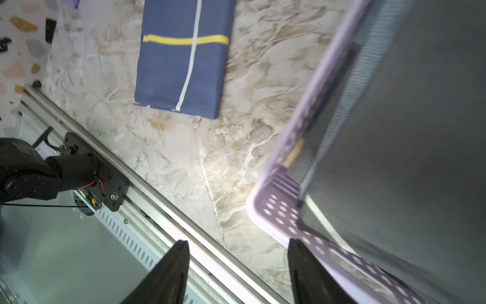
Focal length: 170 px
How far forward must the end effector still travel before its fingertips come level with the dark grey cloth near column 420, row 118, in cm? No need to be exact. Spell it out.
Eight centimetres
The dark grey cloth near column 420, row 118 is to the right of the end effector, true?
Yes
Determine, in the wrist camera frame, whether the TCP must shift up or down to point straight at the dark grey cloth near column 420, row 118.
Up
